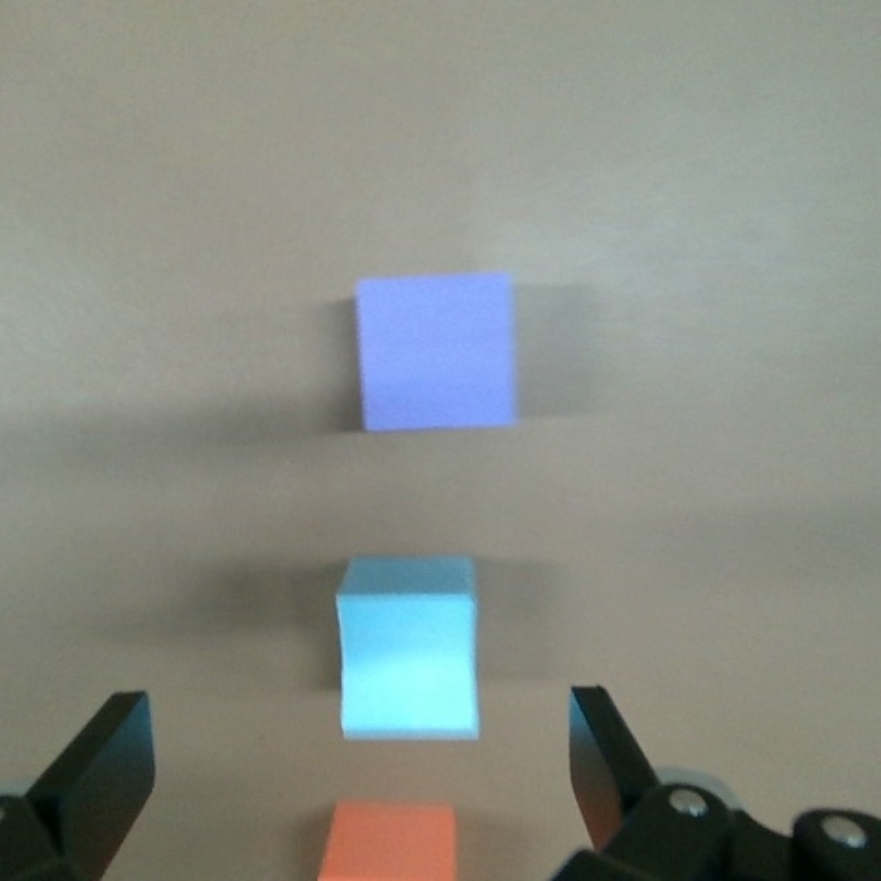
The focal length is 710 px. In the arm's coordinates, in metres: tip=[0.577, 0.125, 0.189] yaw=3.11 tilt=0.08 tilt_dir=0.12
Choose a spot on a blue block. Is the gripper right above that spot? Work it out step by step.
Blue block: at (406, 606)
Where the gripper would land: (411, 517)
Offset right in the picture: about 0.002 m
Offset up in the picture: about -0.021 m
Picture right, in the arm's axes = (cos(yaw), sin(yaw)) = (cos(3.11), sin(3.11)) = (-1.000, 0.032)
Picture up, in the arm's axes = (-sin(yaw), cos(yaw)) = (-0.032, -1.000)
Move = offset right * picture right + offset up * picture up = 0.002 * (-1.000, 0.032) + (-0.021) * (-0.032, -1.000) = (-0.001, 0.021) m
New position = tip + move = (0.577, 0.125) + (-0.001, 0.021) = (0.576, 0.146) m
Length of the move = sqrt((-0.001)^2 + 0.021^2) = 0.021 m
Lined up (within 0.02 m)? 0.021 >= 0.02, so no
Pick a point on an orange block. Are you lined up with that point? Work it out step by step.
Orange block: at (380, 843)
Where the gripper would land: (411, 517)
Offset right in the picture: about -0.016 m
Offset up in the picture: about -0.161 m
Picture right, in the arm's axes = (cos(yaw), sin(yaw)) = (cos(3.11), sin(3.11)) = (-1.000, 0.032)
Picture up, in the arm's axes = (-sin(yaw), cos(yaw)) = (-0.032, -1.000)
Move = offset right * picture right + offset up * picture up = -0.016 * (-1.000, 0.032) + (-0.161) * (-0.032, -1.000) = (0.021, 0.160) m
New position = tip + move = (0.577, 0.125) + (0.021, 0.160) = (0.598, 0.285) m
Length of the move = sqrt(0.021^2 + 0.160^2) = 0.161 m
Lined up (within 0.02 m)? 0.161 >= 0.02, so no
